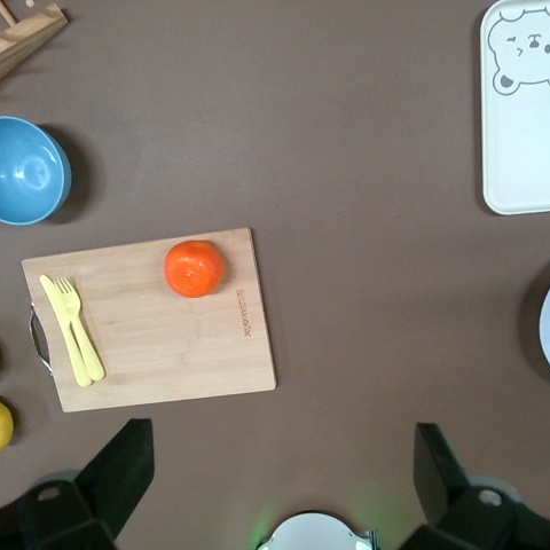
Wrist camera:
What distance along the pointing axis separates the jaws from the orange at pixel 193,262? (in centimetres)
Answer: 39.7
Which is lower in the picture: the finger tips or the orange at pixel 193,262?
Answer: the finger tips
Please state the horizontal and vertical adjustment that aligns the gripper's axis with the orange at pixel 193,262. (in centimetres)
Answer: left by 14.0, then up by 4.9
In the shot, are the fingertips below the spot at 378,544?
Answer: no
